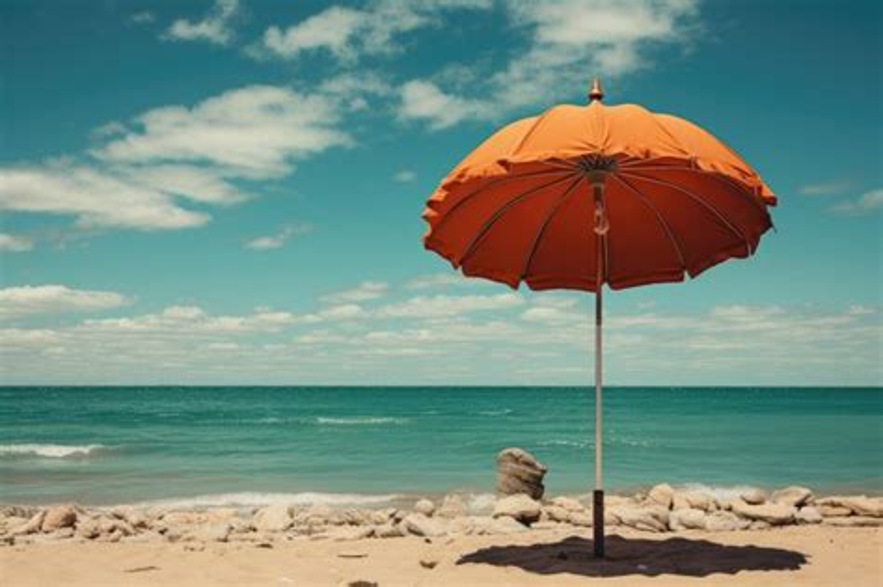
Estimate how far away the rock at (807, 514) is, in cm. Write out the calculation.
Opposite edges: (795, 517), (823, 516)
Actual span ≈ 34.9 cm
Span in the image = sqrt((823 - 795)^2 + (517 - 516)^2) = 28 px
Focal length ≈ 780 px
Distance from the camera = focal length * actual span / span in the image = 780 * 34.9 / 28 = 972.2 cm
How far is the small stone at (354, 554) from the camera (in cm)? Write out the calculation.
Opposite edges: (336, 555), (368, 555)
Actual span ≈ 32.3 cm
Span in the image = 368 - 336 = 32 px
Distance from the camera = focal length * actual span / span in the image = 780 * 32.3 / 32 = 787.3 cm
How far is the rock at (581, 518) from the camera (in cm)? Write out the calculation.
Opposite edges: (567, 519), (592, 519)
Actual span ≈ 31.7 cm
Span in the image = 592 - 567 = 25 px
Distance from the camera = focal length * actual span / span in the image = 780 * 31.7 / 25 = 989.0 cm
